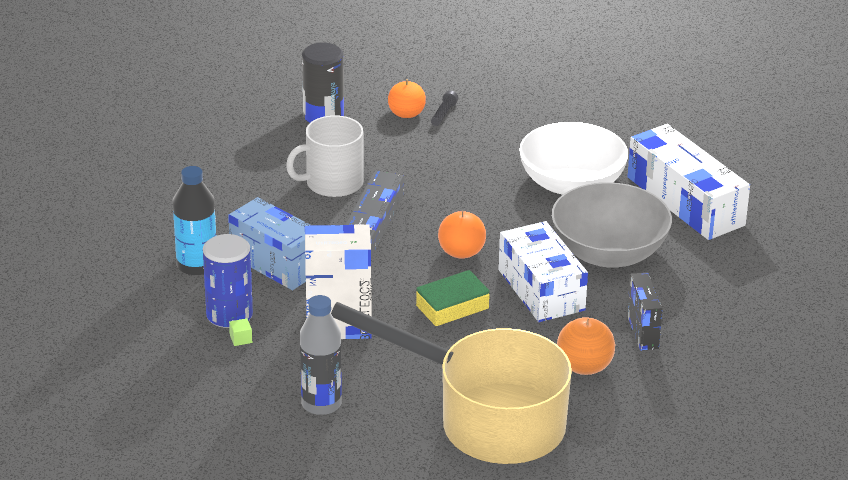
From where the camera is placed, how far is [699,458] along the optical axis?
2973 millimetres

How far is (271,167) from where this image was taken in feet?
11.558

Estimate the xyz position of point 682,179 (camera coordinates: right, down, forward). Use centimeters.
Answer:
(38.8, -9.1, 338.4)

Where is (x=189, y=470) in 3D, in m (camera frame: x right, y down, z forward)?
(-0.306, 0.300, 2.942)

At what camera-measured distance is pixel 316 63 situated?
3.550m

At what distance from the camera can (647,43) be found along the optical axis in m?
3.846

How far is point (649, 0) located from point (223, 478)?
1429 mm

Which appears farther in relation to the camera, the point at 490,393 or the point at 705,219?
the point at 705,219

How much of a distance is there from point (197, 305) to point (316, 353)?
31.8 cm

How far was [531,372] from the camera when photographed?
10.062ft

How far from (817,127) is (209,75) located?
1000 mm

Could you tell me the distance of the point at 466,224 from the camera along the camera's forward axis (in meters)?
3.295

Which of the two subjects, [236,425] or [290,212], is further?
[290,212]

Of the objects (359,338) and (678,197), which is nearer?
(359,338)

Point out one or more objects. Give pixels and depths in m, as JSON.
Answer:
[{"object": "box", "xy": [378, 204], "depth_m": 3.379}, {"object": "bowl", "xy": [611, 223], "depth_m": 3.390}]

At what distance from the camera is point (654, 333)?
314.4 centimetres

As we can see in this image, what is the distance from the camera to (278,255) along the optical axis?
3247 millimetres

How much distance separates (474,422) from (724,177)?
67.5cm
